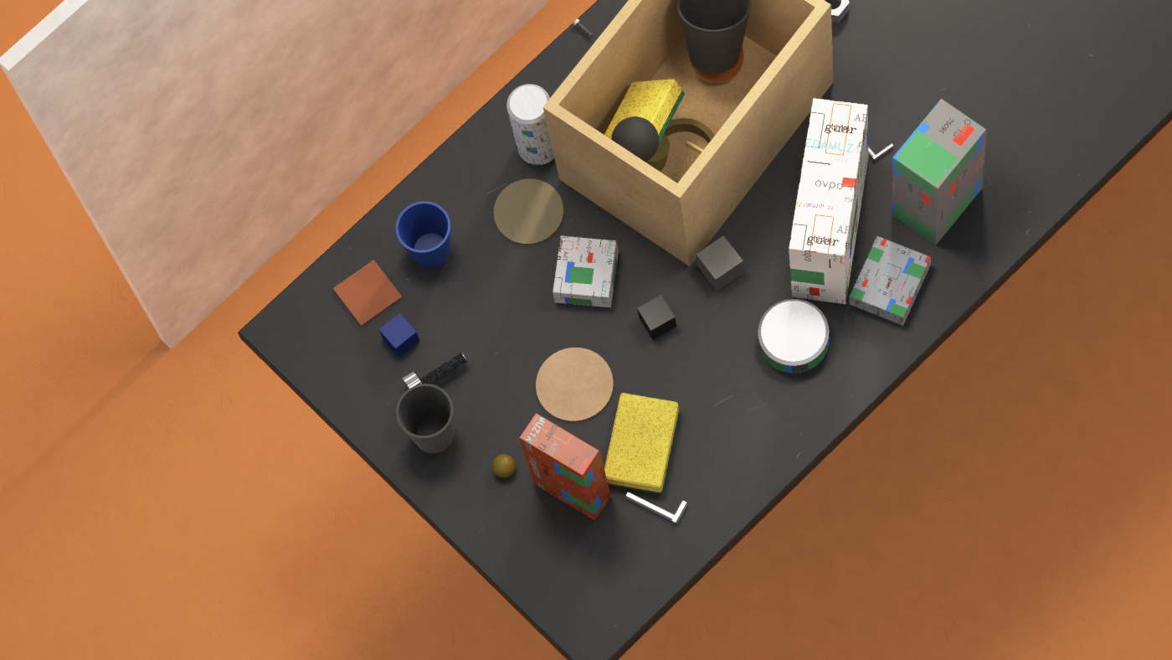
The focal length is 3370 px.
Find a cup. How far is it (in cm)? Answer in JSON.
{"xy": [714, 32], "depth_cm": 401.8}
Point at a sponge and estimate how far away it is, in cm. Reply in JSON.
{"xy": [641, 443], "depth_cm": 400.1}
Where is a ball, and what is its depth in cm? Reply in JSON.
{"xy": [503, 466], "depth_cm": 400.6}
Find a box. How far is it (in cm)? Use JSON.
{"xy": [938, 172], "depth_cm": 392.5}
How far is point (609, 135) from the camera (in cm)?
405.7
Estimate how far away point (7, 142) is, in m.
4.921
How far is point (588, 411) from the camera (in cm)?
404.5
